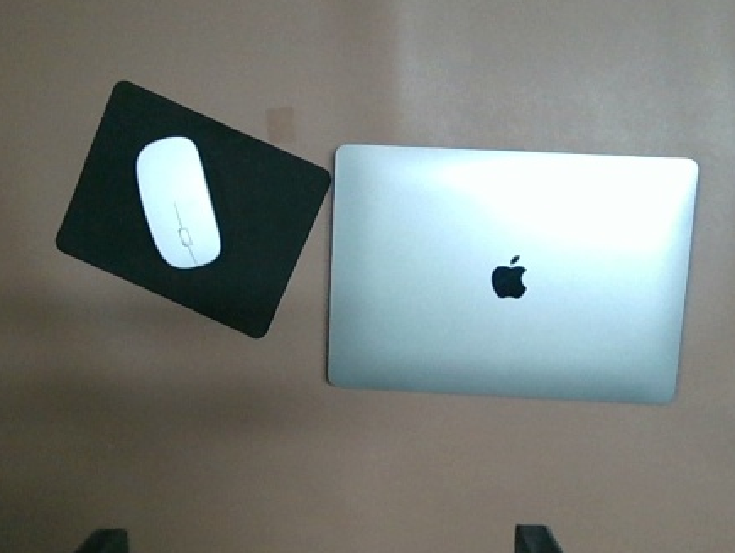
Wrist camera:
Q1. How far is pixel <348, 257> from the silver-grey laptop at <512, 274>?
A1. roughly 6 inches

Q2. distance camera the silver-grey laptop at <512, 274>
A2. Around 22 inches.

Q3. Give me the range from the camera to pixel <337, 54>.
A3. Around 22 inches.

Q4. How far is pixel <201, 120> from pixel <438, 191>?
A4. Estimated: 8 inches.

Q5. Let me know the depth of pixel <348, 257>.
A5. 22 inches.

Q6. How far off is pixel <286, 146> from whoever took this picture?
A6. Somewhere near 22 inches.

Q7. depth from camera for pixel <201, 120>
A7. Pixel <201, 120> sits about 22 inches away.

